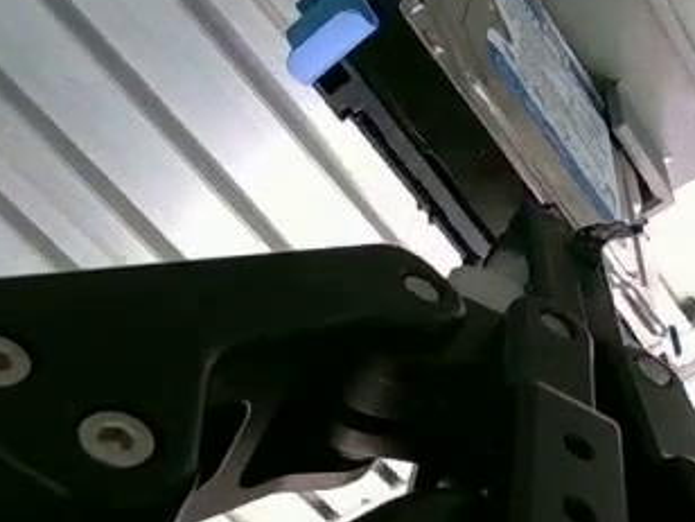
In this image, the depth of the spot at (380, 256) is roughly 11.4 centimetres.
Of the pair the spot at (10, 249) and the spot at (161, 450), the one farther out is the spot at (10, 249).
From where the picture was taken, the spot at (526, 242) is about 14.4 centimetres away.
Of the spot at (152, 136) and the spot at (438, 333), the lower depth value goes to the spot at (438, 333).
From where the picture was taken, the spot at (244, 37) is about 32.6 centimetres away.
